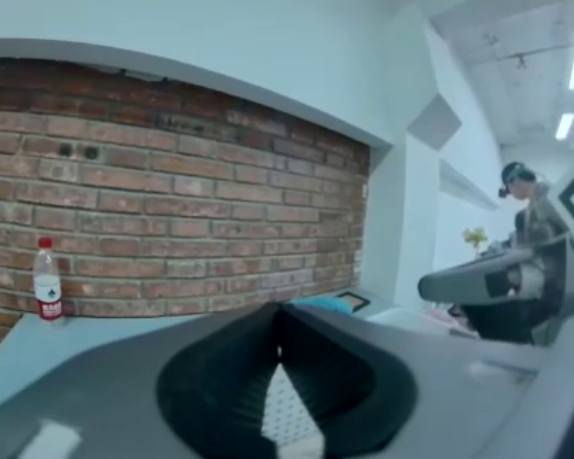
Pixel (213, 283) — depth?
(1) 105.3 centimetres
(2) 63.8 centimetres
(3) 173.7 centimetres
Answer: (2)
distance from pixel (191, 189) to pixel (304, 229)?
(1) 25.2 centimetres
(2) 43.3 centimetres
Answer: (2)
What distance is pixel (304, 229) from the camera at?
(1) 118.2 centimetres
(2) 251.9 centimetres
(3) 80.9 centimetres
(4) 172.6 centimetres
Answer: (3)
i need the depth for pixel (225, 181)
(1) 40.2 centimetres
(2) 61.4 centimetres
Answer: (2)
